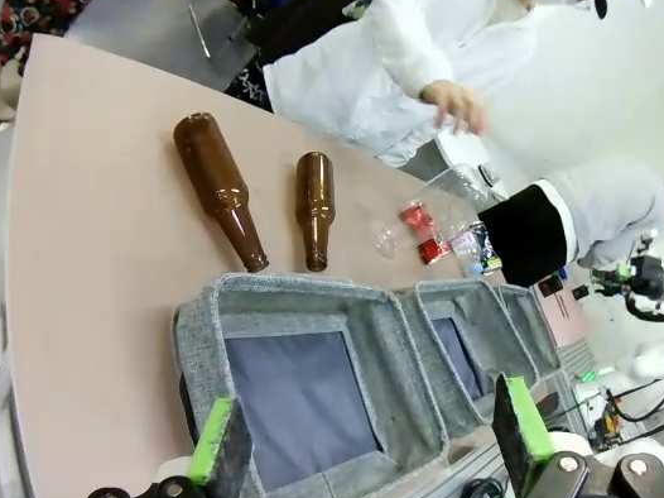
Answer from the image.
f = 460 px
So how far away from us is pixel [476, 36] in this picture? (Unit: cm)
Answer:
It's roughly 83.5 centimeters from the lens.
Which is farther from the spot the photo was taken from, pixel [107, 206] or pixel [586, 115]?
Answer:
The farther one is pixel [586, 115].
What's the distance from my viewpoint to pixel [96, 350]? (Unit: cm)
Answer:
33.5 centimeters, roughly.
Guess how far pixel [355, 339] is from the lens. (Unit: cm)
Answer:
It's about 57.8 centimeters away.
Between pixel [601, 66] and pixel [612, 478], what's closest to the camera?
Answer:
Pixel [612, 478] sits closer.
